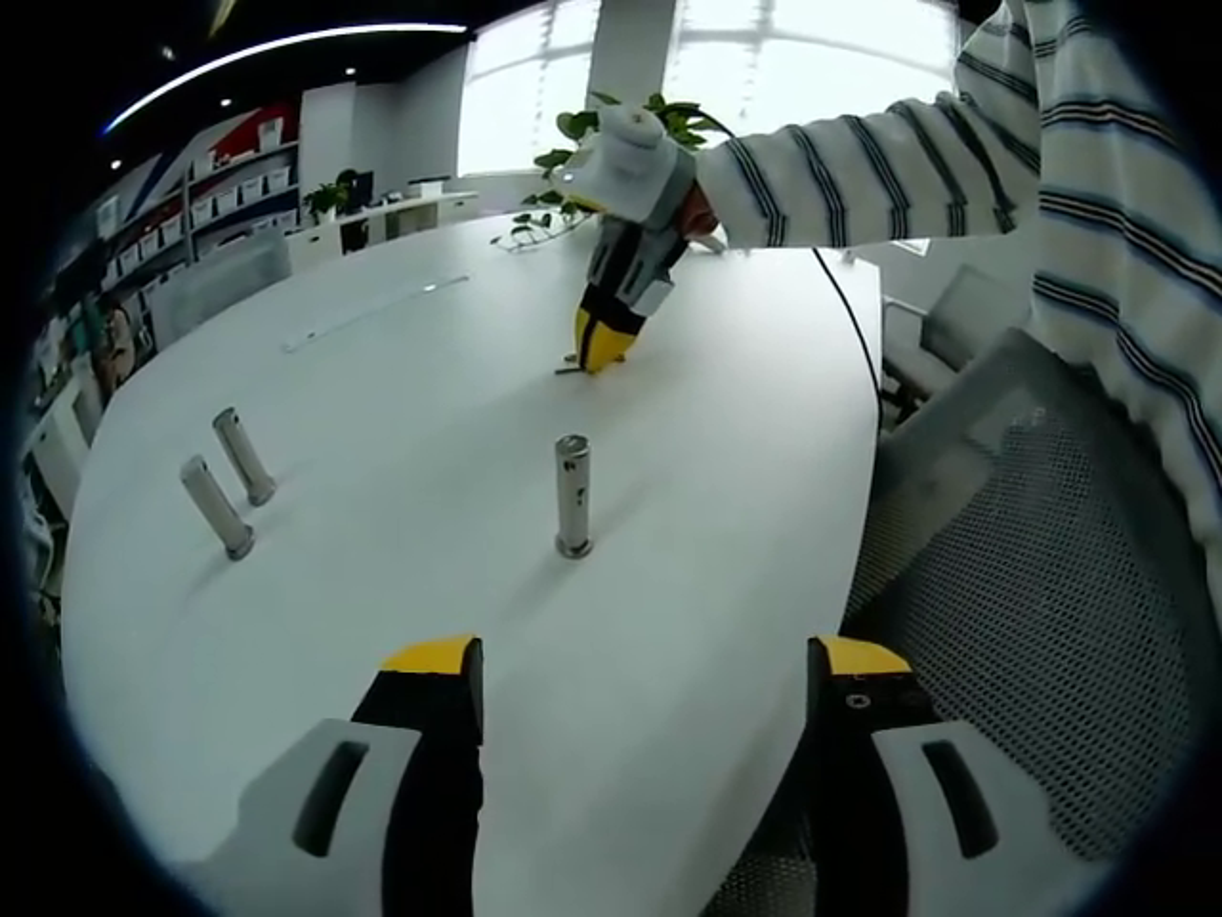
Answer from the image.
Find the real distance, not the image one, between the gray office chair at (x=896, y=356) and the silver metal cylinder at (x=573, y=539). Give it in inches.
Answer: ~63.2 inches
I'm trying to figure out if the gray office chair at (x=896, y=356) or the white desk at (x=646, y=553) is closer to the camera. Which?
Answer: the white desk
